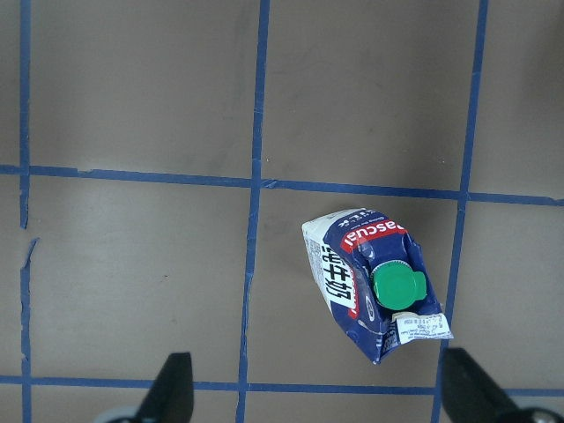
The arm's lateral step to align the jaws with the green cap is 6.4 centimetres right.
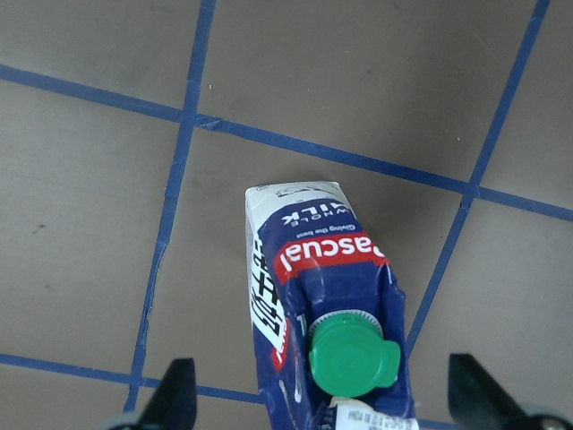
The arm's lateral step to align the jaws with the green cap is 1.2 centimetres right.
